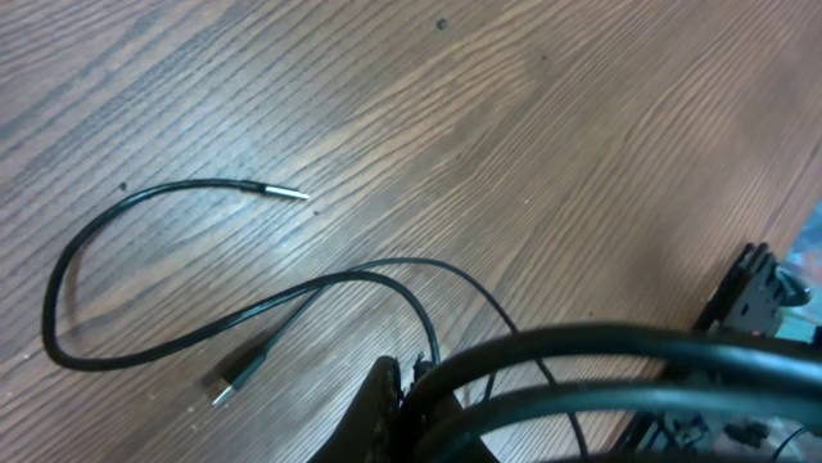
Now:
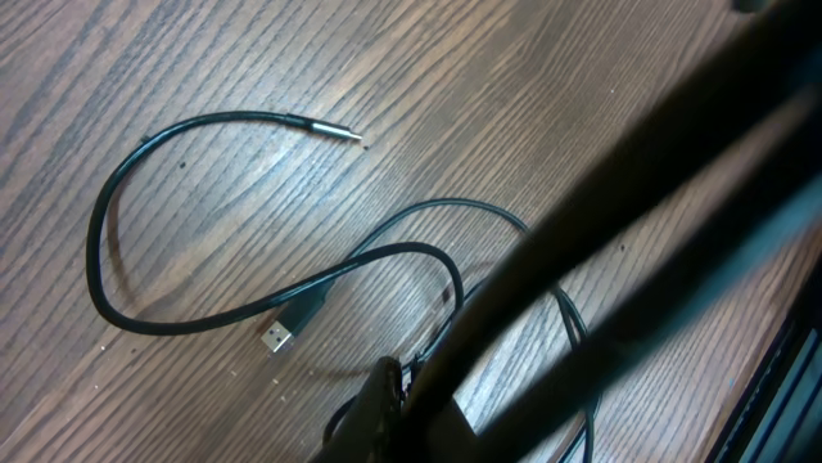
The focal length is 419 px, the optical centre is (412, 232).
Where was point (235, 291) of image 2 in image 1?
[172, 320]
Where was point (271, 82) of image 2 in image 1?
[245, 144]
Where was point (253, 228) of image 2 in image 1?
[201, 266]
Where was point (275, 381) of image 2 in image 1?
[190, 409]
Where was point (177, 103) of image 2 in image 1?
[157, 145]
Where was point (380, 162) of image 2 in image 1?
[326, 227]
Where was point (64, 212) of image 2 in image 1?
[23, 223]
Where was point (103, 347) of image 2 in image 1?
[26, 356]
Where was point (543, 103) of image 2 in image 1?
[470, 201]
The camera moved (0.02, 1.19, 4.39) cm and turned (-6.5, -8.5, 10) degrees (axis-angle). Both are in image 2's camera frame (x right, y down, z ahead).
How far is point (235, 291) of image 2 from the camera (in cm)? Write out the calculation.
Same point in image 1: (172, 320)
Lens distortion: small
With the camera's turn undone = (172, 320) rotated by (6.5, 8.5, -10) degrees = (265, 299)
Disparity in x = 265 - 235 = 30 px
Pixels from centre = 265 - 412 = -147 px
Depth = (focal length * move right - pixels from centre * move ahead) / disparity = (419 * 0.02 - (-147) * 4.39) / 30 = (8.38 - (-645.33)) / 30 = 653.71 / 30 = 21.8 cm
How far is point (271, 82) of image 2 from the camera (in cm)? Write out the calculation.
Same point in image 1: (245, 144)
Lens distortion: small
With the camera's turn undone = (245, 144) rotated by (6.5, 8.5, -10) degrees = (294, 124)
Disparity in y = 124 - 82 = 42 px
Pixels from centre = 124 - 232 = -108 px
Depth = (focal length * move down - pixels from centre * move ahead) / disparity = (419 * 1.19 - (-108) * 4.39) / 42 = (498.61 - (-474.12)) / 42 = 972.73 / 42 = 23.2 cm
